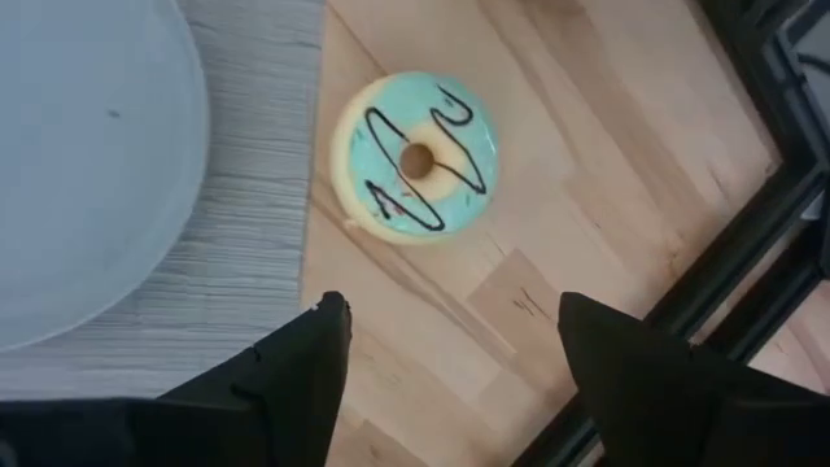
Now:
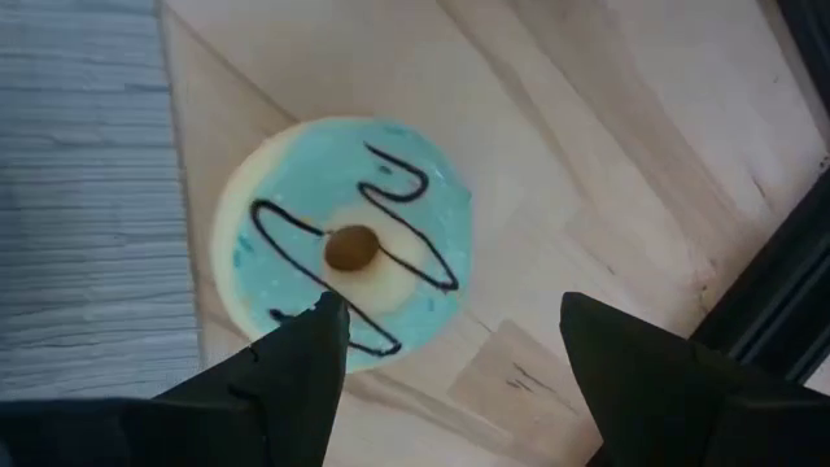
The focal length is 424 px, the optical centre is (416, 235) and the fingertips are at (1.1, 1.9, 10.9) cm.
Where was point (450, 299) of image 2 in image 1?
[480, 199]
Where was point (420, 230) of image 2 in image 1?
[465, 146]
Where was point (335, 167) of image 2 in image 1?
[418, 96]
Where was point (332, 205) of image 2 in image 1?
[413, 120]
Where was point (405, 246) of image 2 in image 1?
[453, 158]
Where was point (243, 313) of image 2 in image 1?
[348, 181]
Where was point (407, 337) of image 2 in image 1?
[449, 221]
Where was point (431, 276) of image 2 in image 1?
[469, 180]
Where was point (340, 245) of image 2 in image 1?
[407, 162]
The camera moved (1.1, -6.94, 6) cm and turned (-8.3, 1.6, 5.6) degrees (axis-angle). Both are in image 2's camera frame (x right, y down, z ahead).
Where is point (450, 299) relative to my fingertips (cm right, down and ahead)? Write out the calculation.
Match in image 1: (480, 199)
Lens distortion: small
With the camera's turn undone = (480, 199) rotated by (8.3, -1.6, -5.6) degrees = (462, 131)
Disparity in y = 131 − 299 = -168 px
Pixels from centre = 131 − 235 = -104 px
Depth = (focal length × move down − pixels from centre × move ahead) / disparity = (424 × (-6.94) − (-104) × 6) / (-168) = (-2942.56 − (-624)) / (-168) = -2318.56 / (-168) = 13.8 cm
Right of the camera = (x − centre x) × depth / focal length = (450 − 416) × 13.8 / 424 = 1.1 cm
Down from the camera = (y − centre y) × depth / focal length = (299 − 235) × 13.8 / 424 = 2.1 cm
From the fingertips = (right, down, depth) − fingertips = (1.1, 2.1, 13.8) − (1.1, 1.9, 10.9) = (0.0, 0.2, 2.9) cm
Between the fingers? no
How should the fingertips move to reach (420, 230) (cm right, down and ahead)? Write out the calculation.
Match in image 1: (465, 146)
Lens distortion: small
With the camera's turn undone = (465, 146) rotated by (8.3, -1.6, -5.6) degrees = (443, 76)
Disparity in y = 76 − 230 = -154 px
Pixels from centre = 76 − 235 = -159 px
Depth = (focal length × move down − pixels from centre × move ahead) / disparity = (424 × (-6.94) − (-159) × 6) / (-154) = (-2942.56 − (-954)) / (-154) = -1988.56 / (-154) = 12.9 cm
Right of the camera = (x − centre x) × depth / focal length = (420 − 416) × 12.9 / 424 = 0.1 cm
Down from the camera = (y − centre y) × depth / focal length = (230 − 235) × 12.9 / 424 = -0.2 cm
From the fingertips = (right, down, depth) − fingertips = (0.1, -0.2, 12.9) − (1.1, 1.9, 10.9) = (-1.0, -2.1, 2.0) cm
Between the fingers? no
